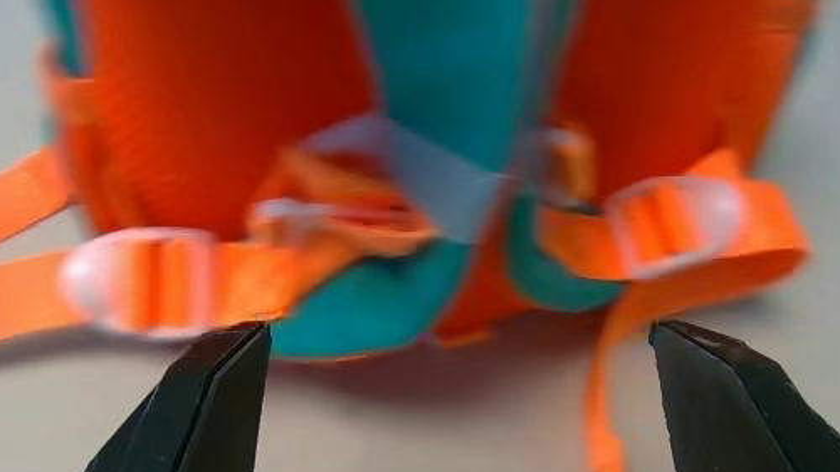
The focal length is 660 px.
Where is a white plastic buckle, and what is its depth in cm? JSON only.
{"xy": [89, 281], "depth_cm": 20.5}
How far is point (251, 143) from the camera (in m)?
0.19
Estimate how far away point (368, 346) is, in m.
0.20
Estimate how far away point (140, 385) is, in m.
0.24
